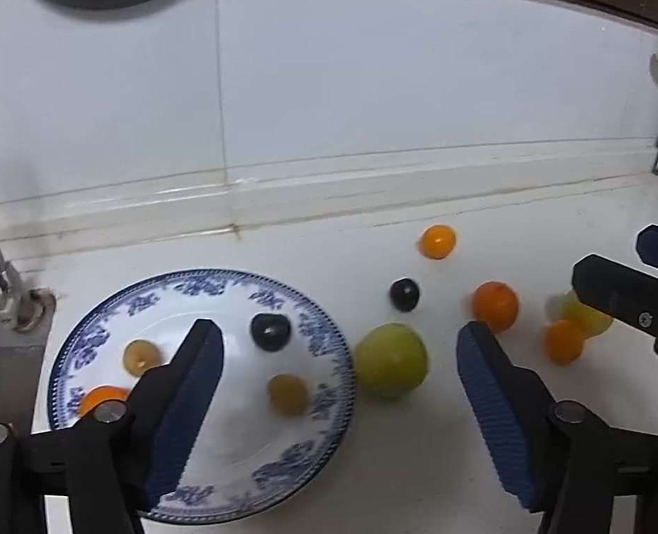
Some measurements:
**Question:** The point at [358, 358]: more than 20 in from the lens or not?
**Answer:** No.

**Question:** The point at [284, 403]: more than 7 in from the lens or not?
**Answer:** Yes.

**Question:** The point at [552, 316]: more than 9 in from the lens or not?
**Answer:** Yes.

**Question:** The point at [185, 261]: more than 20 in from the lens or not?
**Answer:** No.

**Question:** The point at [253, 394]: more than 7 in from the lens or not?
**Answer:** Yes.

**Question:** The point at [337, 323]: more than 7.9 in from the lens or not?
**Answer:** Yes.

